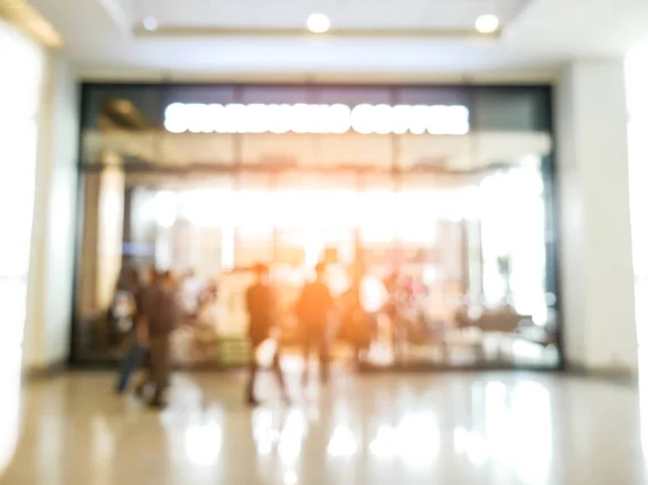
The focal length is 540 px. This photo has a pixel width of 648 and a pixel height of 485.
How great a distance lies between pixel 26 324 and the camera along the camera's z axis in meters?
7.81

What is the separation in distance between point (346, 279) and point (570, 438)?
15.8 feet

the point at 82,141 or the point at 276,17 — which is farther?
the point at 82,141

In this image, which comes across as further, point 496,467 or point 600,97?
point 600,97

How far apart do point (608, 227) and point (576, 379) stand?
2.33 metres

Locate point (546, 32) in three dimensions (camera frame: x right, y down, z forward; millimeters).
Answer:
(3029, -2853, 7364)

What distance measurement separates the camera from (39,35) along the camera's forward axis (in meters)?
7.57

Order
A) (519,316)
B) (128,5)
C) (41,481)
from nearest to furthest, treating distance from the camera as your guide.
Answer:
(41,481) → (128,5) → (519,316)

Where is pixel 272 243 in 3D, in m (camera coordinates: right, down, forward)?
(-0.88, 0.01, 9.24)

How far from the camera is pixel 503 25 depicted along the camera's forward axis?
7513 millimetres

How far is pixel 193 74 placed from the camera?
8909mm

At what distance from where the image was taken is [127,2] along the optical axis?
707cm

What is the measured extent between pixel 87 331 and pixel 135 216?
2022 mm

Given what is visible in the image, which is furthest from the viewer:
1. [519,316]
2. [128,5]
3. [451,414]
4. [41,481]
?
[519,316]

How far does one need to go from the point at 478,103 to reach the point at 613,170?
240 cm

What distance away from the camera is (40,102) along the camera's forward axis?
8012 mm

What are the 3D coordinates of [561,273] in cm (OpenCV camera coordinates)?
(385, 50, 878)

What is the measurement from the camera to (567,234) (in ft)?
28.1

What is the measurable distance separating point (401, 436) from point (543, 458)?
1261mm

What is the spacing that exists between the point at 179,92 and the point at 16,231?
338 cm

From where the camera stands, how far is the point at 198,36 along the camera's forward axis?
7.63 meters

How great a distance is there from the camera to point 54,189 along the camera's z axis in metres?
8.14
